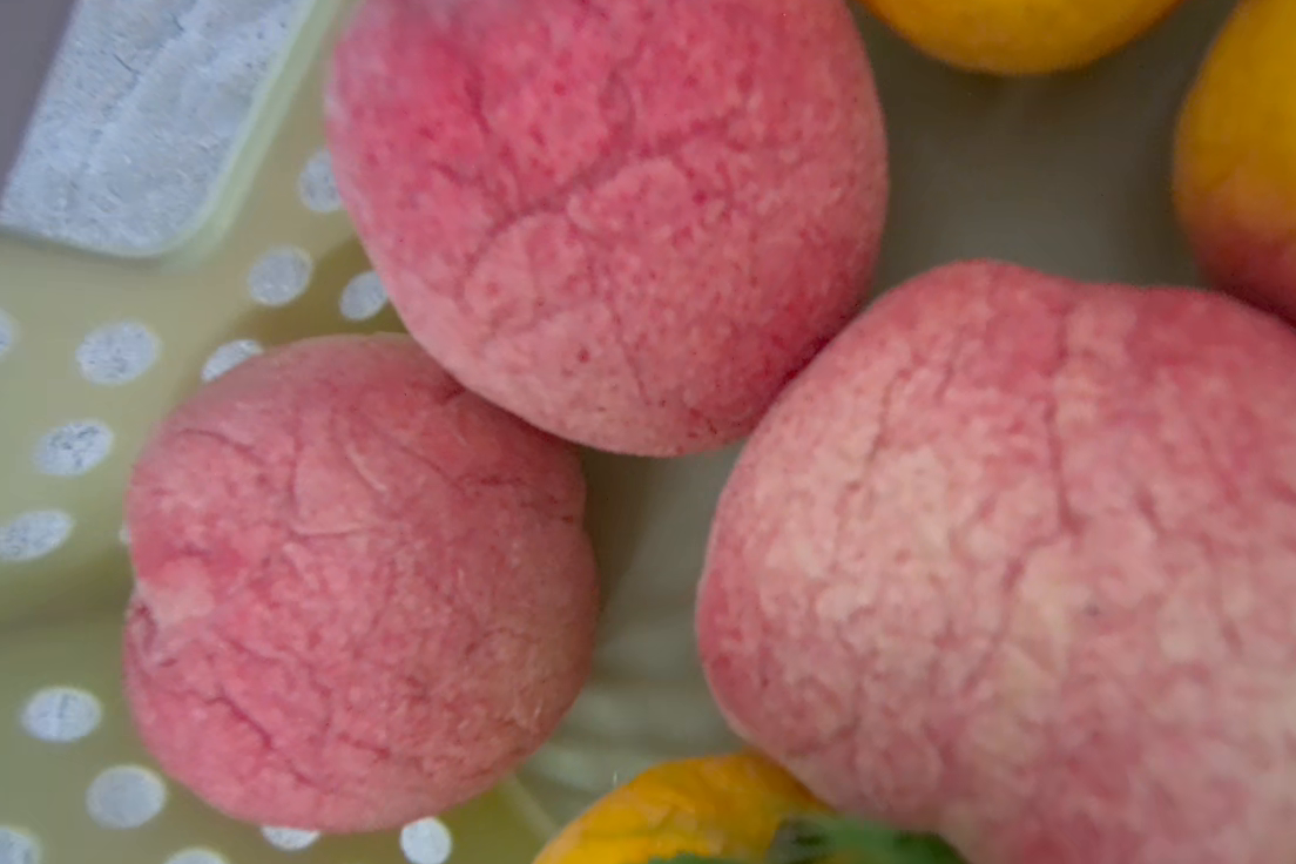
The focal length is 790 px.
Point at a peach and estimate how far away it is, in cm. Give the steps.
Pixel: (1060, 557)
Edges: (934, 829), (1231, 301)
Span in the image = √((1231 - 934)² + (829 - 301)²) = 606 px
Real span ≈ 5.2 cm
Distance = focal length · real span / span in the image = 790 · 5.2 / 606 = 6.8 cm
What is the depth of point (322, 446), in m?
0.093
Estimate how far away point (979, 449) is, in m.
0.067
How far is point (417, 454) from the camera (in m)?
0.097
